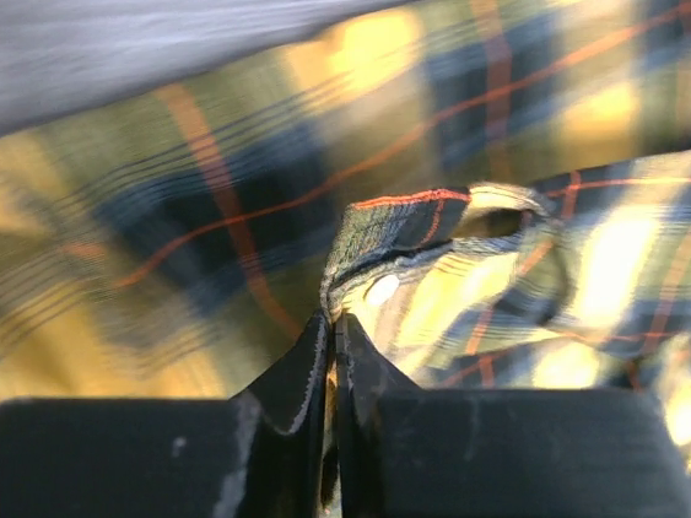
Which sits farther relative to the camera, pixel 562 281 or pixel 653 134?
pixel 653 134

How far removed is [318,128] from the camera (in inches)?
6.76

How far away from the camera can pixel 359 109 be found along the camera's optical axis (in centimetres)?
17.9

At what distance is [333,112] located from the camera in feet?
0.57

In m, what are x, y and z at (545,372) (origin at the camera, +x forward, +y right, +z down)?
(0.315, 0.132, 0.075)

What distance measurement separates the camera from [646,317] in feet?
0.95

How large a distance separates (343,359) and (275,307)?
9.1 cm

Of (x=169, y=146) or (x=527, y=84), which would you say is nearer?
(x=169, y=146)

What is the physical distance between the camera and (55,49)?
5.77 inches

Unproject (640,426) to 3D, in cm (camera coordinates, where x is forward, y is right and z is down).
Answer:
(3.4, 2.1, 1.2)

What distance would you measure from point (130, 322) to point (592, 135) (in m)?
0.24

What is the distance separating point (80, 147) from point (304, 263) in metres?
0.09

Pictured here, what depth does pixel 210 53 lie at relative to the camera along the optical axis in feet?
0.55

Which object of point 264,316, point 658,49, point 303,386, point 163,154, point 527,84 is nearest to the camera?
point 303,386

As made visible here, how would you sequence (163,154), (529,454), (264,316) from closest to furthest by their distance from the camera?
1. (529,454)
2. (163,154)
3. (264,316)

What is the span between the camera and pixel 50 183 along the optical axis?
136 mm

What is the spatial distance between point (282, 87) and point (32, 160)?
7.9 centimetres

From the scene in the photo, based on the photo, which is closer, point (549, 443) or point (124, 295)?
point (549, 443)

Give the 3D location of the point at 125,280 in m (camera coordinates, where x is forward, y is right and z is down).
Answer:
(0.157, -0.072, 0.007)

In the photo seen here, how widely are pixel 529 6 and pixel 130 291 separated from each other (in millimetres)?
197

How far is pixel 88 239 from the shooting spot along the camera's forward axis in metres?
0.15

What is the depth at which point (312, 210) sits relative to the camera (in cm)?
18.1

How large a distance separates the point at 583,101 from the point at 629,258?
8.6cm
